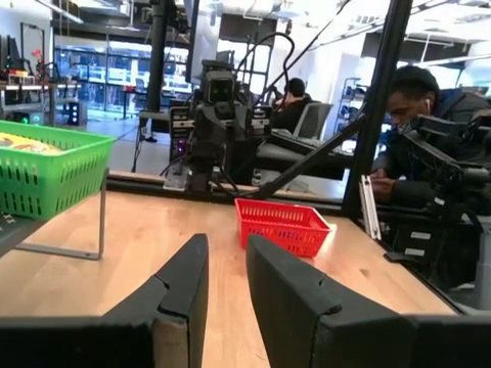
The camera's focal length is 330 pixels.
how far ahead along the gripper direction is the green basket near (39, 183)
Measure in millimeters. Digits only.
138
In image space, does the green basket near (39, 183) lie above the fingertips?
yes
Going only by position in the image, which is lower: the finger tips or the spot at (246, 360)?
the spot at (246, 360)
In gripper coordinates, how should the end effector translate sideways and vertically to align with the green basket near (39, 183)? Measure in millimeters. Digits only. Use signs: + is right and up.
[-131, -27]
